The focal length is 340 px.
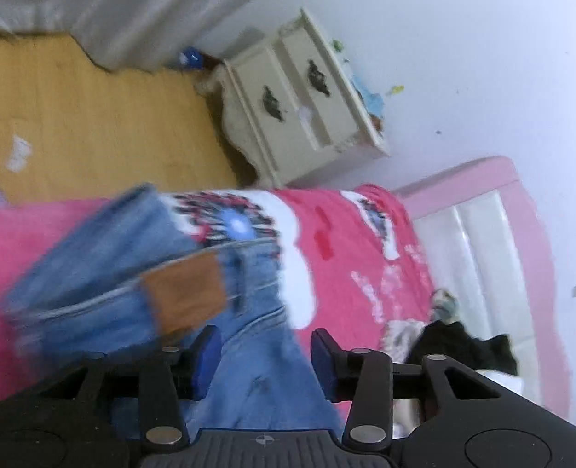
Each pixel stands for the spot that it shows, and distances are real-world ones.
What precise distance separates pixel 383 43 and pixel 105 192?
118.8 cm

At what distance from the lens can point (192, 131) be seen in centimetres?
114.3

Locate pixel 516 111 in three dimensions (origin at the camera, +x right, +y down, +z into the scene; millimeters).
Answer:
(923, -505, 1101)

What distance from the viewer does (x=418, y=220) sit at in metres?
1.26

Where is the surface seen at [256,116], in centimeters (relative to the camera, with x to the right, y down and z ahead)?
(-10.5, -41.4, 116.5)

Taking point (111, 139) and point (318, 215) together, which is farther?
point (111, 139)

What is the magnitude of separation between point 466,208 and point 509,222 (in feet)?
0.64

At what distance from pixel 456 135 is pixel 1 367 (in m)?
1.47

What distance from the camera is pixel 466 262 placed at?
47.25 inches

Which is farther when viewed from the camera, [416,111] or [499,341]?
[416,111]

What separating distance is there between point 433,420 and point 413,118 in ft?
4.71

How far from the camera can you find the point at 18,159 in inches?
22.07

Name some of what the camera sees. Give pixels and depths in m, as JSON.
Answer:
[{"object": "pink-and-white headboard", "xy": [490, 228], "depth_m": 1.170}, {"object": "dark garment", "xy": [463, 347], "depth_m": 0.565}]

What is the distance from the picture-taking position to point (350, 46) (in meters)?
1.27

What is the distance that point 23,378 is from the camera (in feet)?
0.38

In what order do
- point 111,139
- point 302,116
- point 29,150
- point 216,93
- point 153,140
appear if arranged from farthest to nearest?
point 216,93, point 302,116, point 153,140, point 111,139, point 29,150

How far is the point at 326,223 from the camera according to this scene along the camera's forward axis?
522 mm

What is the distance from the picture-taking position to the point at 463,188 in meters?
1.21
